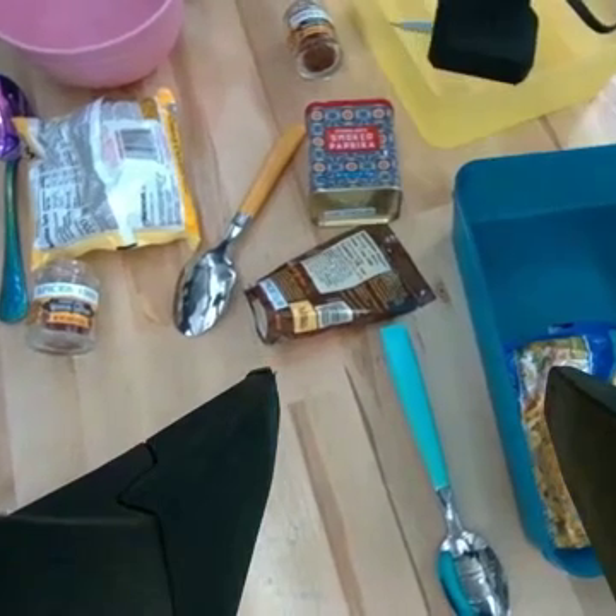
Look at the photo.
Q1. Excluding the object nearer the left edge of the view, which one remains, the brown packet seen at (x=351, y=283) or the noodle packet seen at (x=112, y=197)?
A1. The brown packet

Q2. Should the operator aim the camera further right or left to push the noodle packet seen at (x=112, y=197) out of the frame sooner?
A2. Right

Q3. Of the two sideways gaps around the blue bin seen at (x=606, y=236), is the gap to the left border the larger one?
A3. Yes

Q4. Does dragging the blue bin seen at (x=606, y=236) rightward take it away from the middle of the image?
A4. Yes

